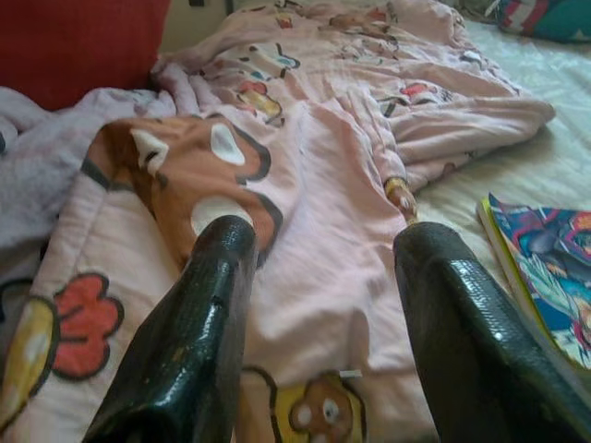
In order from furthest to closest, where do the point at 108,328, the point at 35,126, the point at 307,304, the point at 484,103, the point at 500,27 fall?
the point at 500,27 > the point at 484,103 > the point at 35,126 > the point at 307,304 > the point at 108,328

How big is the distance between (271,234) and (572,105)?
2.357 ft

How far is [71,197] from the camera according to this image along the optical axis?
0.836 feet

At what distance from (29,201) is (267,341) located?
0.203 meters

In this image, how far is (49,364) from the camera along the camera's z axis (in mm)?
187

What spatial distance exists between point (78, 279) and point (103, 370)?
0.056 metres

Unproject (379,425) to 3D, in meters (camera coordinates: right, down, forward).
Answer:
(0.056, 0.139, 0.251)

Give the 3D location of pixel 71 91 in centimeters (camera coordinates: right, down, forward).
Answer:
(-28.9, -16.6, 46.9)

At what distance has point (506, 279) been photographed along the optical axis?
354 millimetres

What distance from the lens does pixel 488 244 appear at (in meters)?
0.388

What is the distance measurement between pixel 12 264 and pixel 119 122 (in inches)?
4.99

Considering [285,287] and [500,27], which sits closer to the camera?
[285,287]

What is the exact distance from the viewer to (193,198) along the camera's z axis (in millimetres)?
262

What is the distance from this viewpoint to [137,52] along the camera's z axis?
590mm

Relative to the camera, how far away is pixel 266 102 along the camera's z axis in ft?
1.884

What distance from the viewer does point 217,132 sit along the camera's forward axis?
1.062 feet

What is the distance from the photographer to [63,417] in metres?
0.178

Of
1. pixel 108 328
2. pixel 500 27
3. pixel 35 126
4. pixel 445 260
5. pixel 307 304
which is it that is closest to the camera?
pixel 445 260

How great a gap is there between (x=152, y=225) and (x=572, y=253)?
0.400 m

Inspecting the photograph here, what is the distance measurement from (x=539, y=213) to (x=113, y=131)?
0.445 metres

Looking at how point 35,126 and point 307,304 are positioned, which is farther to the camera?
point 35,126

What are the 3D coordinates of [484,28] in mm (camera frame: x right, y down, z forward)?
(536, -558, 1057)

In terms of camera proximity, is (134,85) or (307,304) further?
(134,85)
